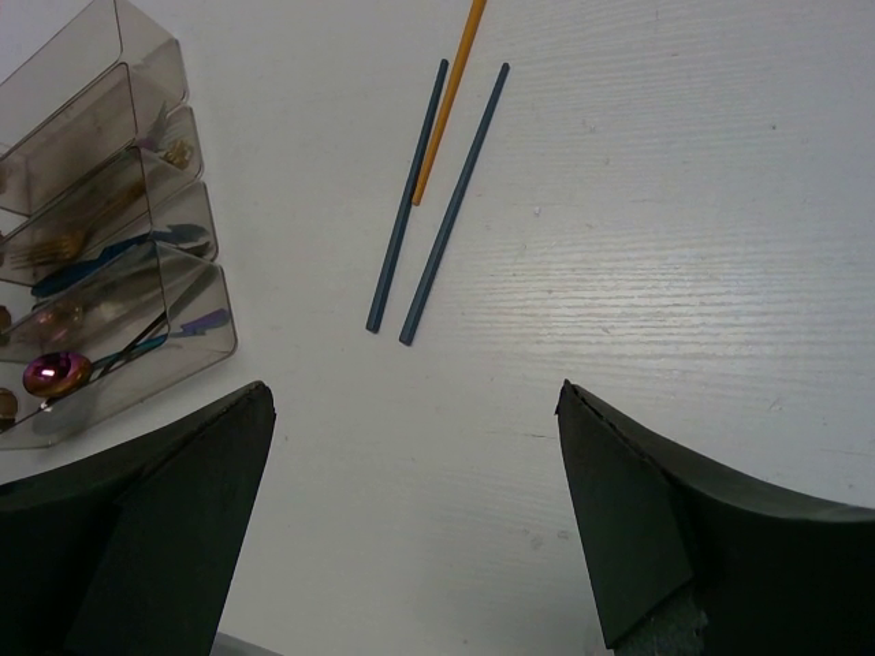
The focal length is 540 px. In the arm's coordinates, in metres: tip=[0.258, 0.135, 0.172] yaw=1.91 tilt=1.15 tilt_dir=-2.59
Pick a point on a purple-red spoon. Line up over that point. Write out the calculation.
Purple-red spoon: pixel (56, 373)
Where the gripper would land: (550, 424)
Error right in the image ≈ -0.402 m
Error up in the image ≈ 0.044 m
Image right, in the arm's axes = (cos(yaw), sin(yaw)) = (cos(1.91), sin(1.91)) = (-0.333, 0.943)
Image up, in the arm's axes = (-sin(yaw), cos(yaw)) = (-0.943, -0.333)
Move = error right · image right + error up · image up = -0.402 · (-0.333, 0.943) + 0.044 · (-0.943, -0.333) = (0.092, -0.394) m
Target = tip + move = (0.258, 0.135) + (0.092, -0.394) = (0.350, -0.259) m
Distance to move = √(0.092² + (-0.394)²) = 0.405 m
Lined up already (within 0.02 m)? 0.405 ≥ 0.02, so no
